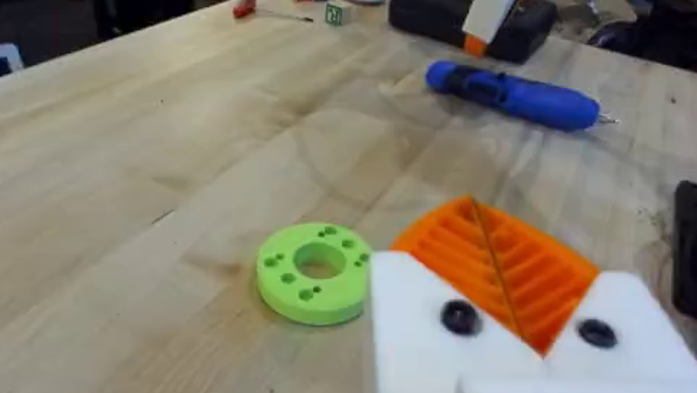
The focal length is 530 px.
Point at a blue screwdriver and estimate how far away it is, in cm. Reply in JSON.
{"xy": [557, 107], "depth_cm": 60.5}
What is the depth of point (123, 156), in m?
0.488
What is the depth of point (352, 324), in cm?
35.9
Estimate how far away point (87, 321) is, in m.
0.339
